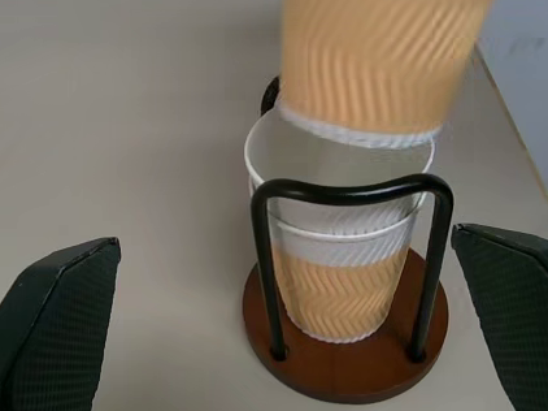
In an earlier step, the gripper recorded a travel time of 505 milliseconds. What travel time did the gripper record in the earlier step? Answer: 505 milliseconds
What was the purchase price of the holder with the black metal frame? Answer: The price of the holder cannot be determined from the photograph.
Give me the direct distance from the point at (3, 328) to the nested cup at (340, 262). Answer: ~15.2 cm
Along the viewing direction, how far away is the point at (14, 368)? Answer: ~6.0 cm
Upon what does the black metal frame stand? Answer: On a round brown base
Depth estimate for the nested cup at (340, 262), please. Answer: ~20.4 cm
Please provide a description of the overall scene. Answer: Paper cups with tan, ridged exteriors and white rims are seen at a holder with a black metal frame and a round brown base. One cup is positioned above the others, which are stacked within the holder. The holder rests on a plain, light-coloured surface, and dark gripper fingers are visible at the left and right edges.
